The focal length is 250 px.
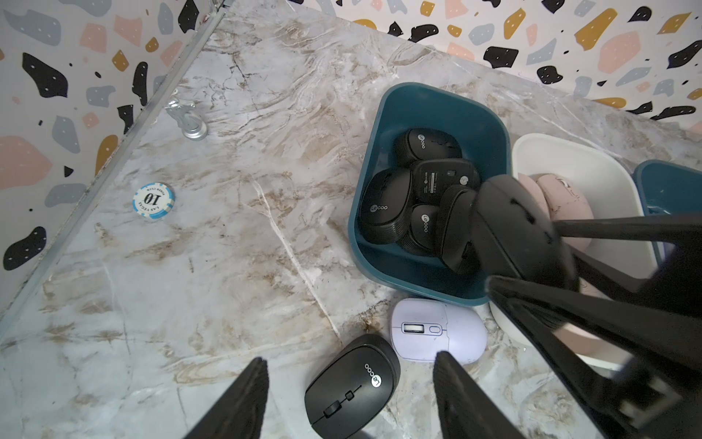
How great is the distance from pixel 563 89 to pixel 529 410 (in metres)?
0.537

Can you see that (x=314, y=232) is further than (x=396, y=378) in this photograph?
Yes

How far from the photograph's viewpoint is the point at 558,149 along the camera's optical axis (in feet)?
1.051

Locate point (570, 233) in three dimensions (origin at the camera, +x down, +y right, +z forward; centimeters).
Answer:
(0.3, 14.1, 15.5)

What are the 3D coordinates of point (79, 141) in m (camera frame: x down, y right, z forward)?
(-0.102, -0.333, 0.306)

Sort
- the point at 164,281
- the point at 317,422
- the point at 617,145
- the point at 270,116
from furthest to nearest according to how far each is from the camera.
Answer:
the point at 617,145 → the point at 270,116 → the point at 164,281 → the point at 317,422

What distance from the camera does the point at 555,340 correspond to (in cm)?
12.6

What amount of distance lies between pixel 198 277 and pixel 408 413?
10.02 inches

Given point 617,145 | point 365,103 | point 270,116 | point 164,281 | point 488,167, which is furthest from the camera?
point 617,145

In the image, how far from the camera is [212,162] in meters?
0.312

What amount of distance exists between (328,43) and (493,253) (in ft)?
1.397

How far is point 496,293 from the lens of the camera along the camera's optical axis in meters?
0.138

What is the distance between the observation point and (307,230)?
0.298m

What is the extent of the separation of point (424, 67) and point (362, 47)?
0.111 m

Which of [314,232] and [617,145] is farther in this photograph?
[617,145]

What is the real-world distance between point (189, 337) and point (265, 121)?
0.264 meters

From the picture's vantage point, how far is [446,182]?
0.303 m

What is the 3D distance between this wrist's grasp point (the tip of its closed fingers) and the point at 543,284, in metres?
0.112

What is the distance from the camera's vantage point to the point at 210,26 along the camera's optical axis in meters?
0.393

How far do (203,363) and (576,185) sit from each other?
0.512 metres

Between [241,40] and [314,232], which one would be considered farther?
[241,40]

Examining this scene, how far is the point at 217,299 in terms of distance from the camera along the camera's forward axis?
26.0 centimetres

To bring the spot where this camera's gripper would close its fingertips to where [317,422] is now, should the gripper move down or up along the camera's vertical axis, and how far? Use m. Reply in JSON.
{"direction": "down", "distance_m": 0.112}

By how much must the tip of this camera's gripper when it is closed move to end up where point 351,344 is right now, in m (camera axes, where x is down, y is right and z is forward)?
(0.059, 0.004, 0.152)

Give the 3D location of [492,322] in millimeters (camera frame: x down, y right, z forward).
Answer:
(103, 171, 289)

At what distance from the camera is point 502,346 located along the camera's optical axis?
28.1 centimetres

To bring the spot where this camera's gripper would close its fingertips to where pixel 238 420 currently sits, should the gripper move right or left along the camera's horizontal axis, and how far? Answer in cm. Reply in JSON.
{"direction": "left", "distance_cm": 3.1}
